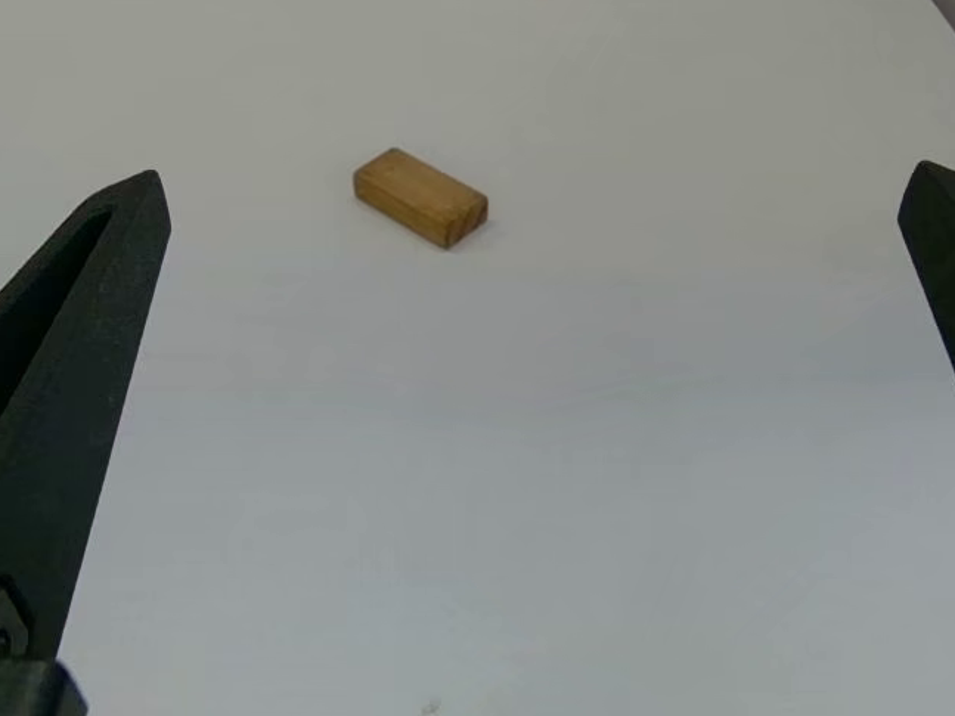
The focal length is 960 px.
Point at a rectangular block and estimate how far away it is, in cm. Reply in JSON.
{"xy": [419, 197], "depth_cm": 41.8}
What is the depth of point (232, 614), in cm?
28.6
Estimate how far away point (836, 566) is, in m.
0.296
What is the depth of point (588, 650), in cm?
27.7
